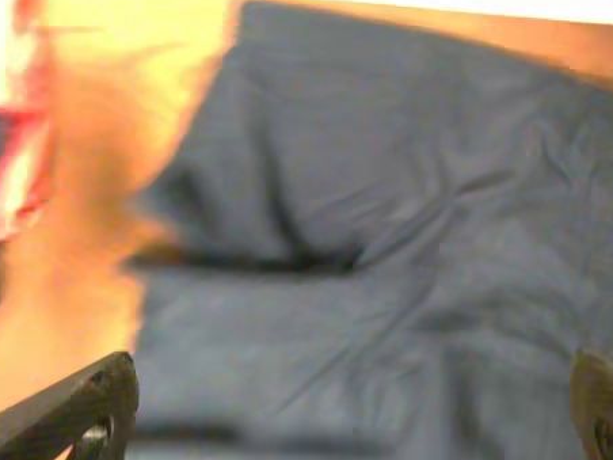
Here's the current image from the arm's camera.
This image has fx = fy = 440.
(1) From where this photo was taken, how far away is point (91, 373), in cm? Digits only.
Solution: 8.7
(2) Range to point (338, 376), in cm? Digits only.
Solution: 38.5
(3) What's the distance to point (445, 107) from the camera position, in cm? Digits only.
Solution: 37.8
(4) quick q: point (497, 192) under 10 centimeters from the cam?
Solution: No.
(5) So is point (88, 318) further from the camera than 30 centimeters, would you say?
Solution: Yes.
